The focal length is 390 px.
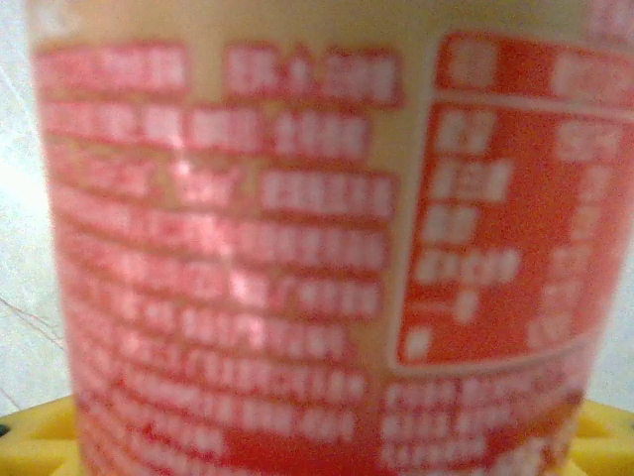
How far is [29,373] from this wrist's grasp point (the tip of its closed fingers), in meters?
0.074

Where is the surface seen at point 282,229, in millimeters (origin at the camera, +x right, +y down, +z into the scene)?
(-3, -1, 40)

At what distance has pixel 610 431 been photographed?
0.061 meters

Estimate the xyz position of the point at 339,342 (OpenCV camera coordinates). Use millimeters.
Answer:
(3, 11, 41)

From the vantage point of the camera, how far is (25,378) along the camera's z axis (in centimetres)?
9.9

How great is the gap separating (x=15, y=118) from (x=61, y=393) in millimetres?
68

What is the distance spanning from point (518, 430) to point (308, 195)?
0.043 meters

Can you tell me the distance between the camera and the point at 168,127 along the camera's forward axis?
0.040m

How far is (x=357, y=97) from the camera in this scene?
0.038 meters

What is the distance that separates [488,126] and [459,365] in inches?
1.06

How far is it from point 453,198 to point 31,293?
98 mm

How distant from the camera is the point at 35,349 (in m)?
0.096

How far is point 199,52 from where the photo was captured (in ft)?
0.128

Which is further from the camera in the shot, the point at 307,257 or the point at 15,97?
the point at 15,97

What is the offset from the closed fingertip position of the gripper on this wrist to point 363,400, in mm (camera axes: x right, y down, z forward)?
(4, -17, -50)

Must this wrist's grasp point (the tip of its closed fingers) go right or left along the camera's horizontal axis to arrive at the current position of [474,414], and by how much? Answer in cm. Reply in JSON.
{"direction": "right", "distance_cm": 1.9}

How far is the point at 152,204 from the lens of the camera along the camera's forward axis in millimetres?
42

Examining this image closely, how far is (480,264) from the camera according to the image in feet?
0.142

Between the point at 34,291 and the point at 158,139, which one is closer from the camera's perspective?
the point at 158,139

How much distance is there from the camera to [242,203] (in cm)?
4.0

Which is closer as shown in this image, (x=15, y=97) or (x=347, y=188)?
(x=347, y=188)

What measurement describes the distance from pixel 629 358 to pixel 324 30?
0.330 ft

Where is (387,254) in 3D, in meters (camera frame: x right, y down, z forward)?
(0.008, 0.002, 0.041)
